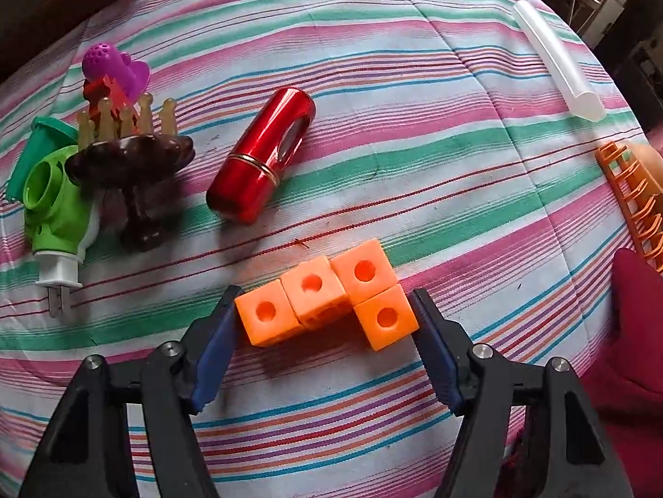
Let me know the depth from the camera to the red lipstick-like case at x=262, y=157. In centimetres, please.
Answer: About 12.0 cm.
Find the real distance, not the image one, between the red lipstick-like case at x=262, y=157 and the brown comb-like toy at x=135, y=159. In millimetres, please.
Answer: About 54 mm.
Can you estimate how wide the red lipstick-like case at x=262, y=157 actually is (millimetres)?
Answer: About 25 mm.
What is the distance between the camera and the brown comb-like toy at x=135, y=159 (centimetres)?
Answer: About 9.2 cm.
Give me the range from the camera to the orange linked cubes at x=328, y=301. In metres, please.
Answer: About 0.100 m.
